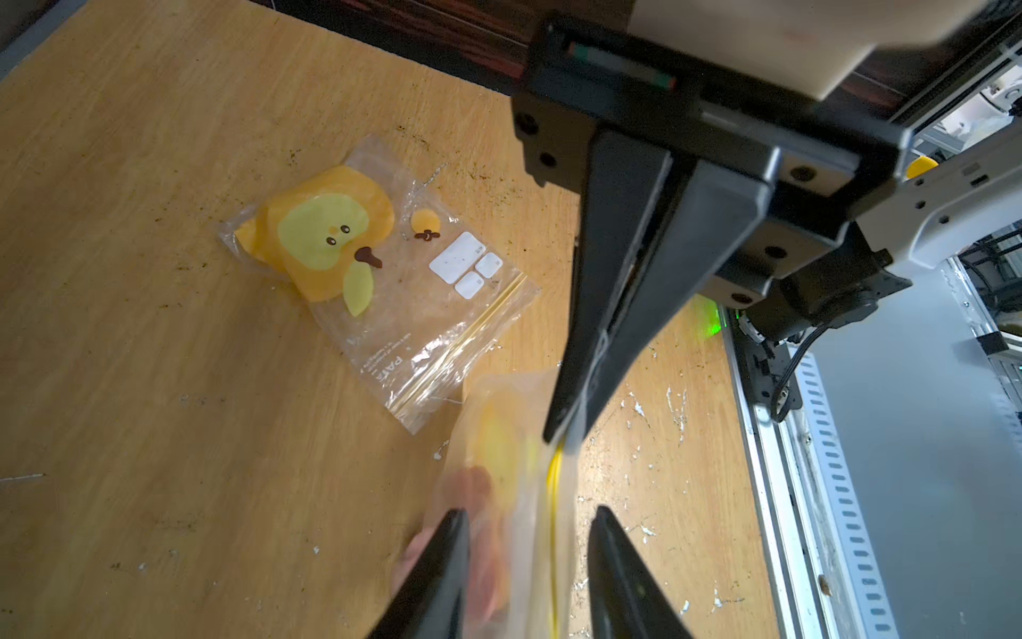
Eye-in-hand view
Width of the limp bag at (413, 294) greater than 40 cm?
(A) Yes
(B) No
(B) No
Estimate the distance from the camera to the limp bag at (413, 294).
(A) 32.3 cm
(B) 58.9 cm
(A) 32.3 cm
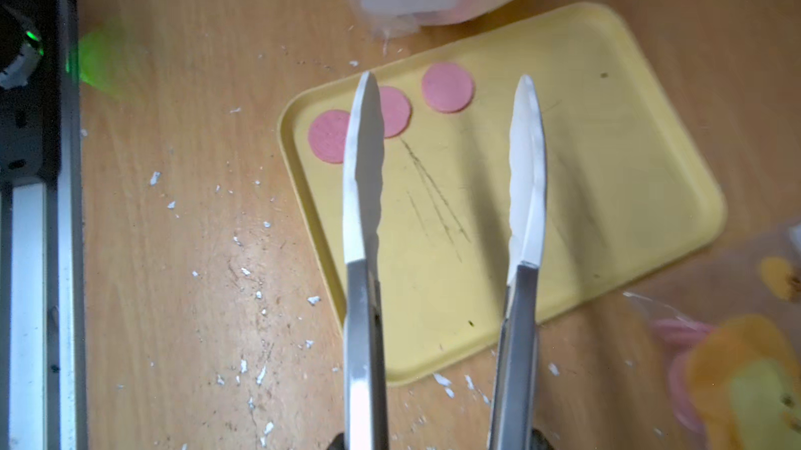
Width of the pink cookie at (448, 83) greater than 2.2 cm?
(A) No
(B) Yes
(B) Yes
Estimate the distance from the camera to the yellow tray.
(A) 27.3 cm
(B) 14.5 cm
(A) 27.3 cm
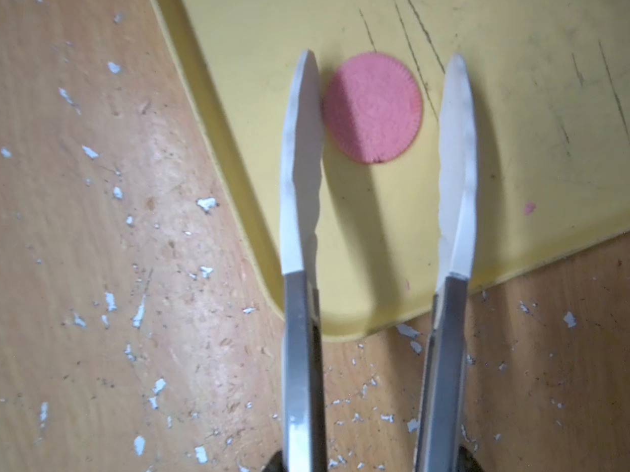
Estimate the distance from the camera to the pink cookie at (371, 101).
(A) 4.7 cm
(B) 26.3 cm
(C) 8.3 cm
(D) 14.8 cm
(D) 14.8 cm
